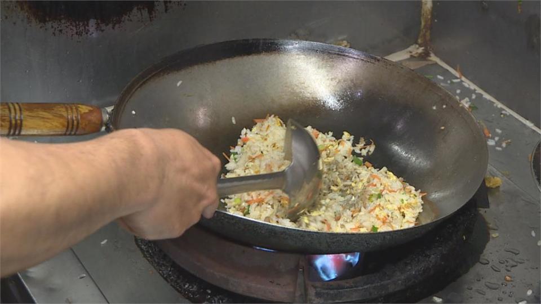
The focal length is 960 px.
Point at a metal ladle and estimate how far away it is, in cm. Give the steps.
Pixel: (288, 178)
Edge pixels: (220, 196), (319, 155)
Size in pixels = √((319 − 220)² + (196 − 155)²) = 107 px
Physical size ≈ 10.1 cm
Depth = focal length × physical size / size in pixels = 960 × 10.1 / 107 = 90.6 cm
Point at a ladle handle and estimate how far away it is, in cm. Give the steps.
Pixel: (251, 183)
Edge pixels: (218, 188), (285, 178)
Size in pixels = √((285 − 218)² + (188 − 178)²) = 68 px
Physical size ≈ 6.1 cm
Depth = focal length × physical size / size in pixels = 960 × 6.1 / 68 = 86.1 cm
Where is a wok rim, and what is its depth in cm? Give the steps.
Pixel: (279, 49)
Edge pixels: (144, 69), (485, 162)
Size in pixels = √((485 − 144)² + (162 − 69)²) = 353 px
Physical size ≈ 37.5 cm
Depth = focal length × physical size / size in pixels = 960 × 37.5 / 353 = 102.0 cm
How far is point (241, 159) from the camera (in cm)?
100.3
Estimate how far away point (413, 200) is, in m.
0.965
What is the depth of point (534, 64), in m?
1.101
